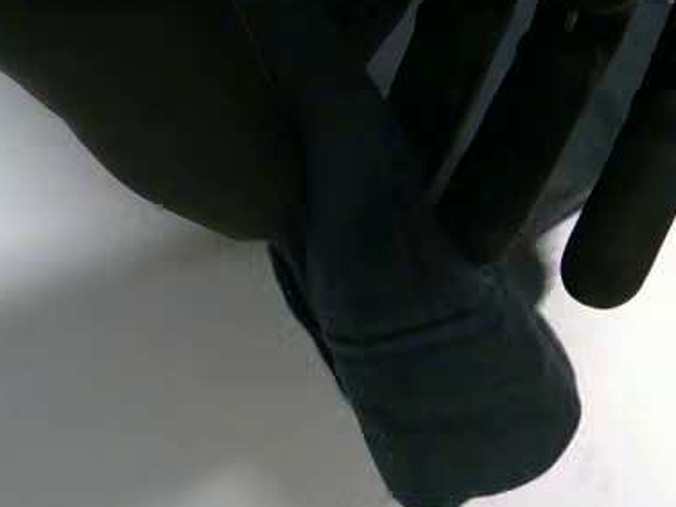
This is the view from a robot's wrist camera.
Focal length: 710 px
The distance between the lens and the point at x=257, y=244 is 223 millimetres.
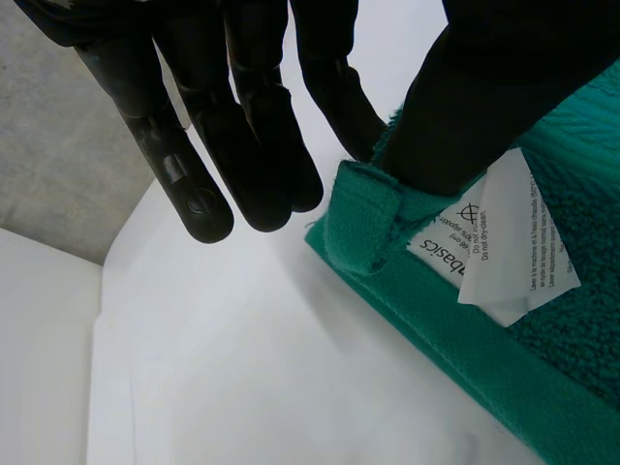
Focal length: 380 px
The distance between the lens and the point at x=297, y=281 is 219 millimetres.
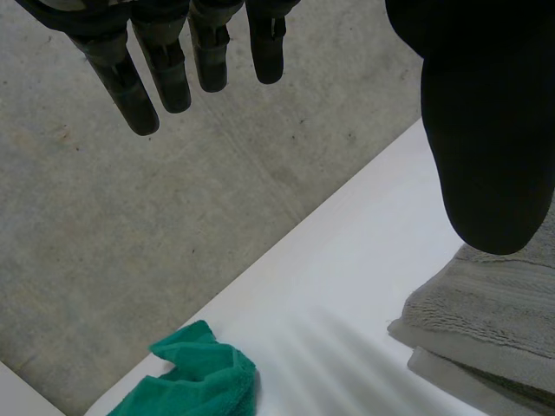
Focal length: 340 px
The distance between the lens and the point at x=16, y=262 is 580 millimetres.
